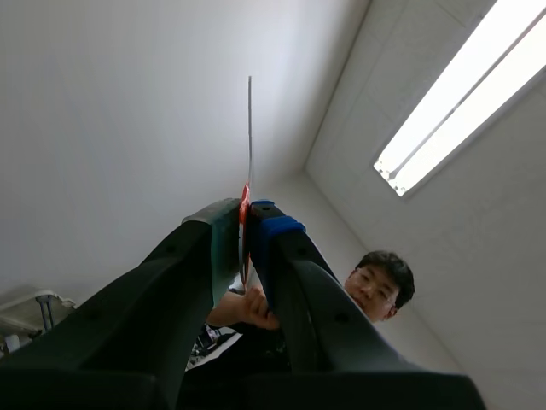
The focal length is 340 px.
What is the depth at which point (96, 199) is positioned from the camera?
1468 millimetres

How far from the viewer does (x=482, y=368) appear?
2013 millimetres

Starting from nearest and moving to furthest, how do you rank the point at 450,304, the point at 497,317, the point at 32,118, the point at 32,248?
the point at 32,118, the point at 32,248, the point at 497,317, the point at 450,304

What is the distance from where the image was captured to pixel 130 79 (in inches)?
42.83

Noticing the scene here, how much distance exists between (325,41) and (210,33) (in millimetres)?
611

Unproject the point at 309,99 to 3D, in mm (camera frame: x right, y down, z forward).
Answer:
(172, -573, 1844)

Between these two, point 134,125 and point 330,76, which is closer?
point 134,125

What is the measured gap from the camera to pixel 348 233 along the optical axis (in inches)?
100.58

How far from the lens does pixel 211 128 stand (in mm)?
1553

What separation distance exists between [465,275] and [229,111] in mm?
1469

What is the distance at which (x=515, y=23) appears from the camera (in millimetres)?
1031

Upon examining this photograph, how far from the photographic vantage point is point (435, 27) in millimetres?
1244

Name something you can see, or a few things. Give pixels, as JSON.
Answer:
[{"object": "thin rod", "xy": [250, 128]}, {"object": "person", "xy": [375, 281]}]

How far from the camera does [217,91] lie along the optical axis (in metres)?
1.38

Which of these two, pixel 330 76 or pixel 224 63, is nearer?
pixel 224 63

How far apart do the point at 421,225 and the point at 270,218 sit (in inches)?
75.33

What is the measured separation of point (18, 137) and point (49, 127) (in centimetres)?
9.0

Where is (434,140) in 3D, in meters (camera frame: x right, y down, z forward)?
(0.705, -0.282, 1.493)
